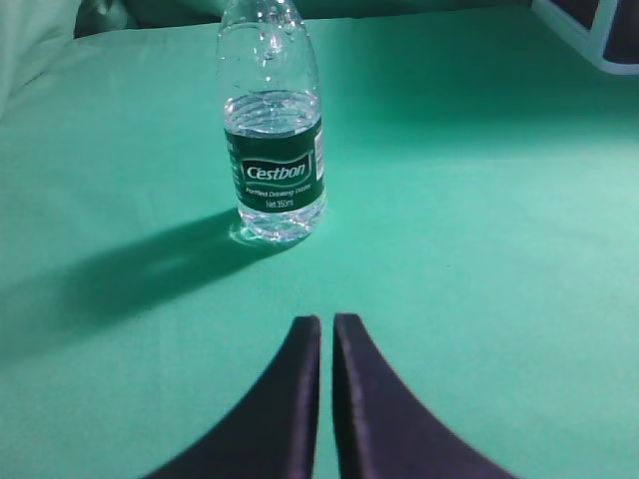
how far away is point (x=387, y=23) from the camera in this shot 65.9 cm
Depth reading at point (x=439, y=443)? 6.9 cm
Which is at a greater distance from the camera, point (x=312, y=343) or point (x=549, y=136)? point (x=549, y=136)
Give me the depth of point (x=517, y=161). 39.6 cm
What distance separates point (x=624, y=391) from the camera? 24.2 cm
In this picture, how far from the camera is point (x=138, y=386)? 25.6 cm
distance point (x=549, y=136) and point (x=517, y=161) 5.1 cm
